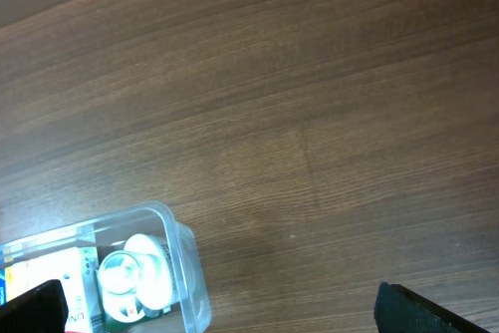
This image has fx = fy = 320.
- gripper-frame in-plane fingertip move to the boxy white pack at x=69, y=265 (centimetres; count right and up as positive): -16.2, -14.3
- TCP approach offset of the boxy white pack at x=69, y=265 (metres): 0.185
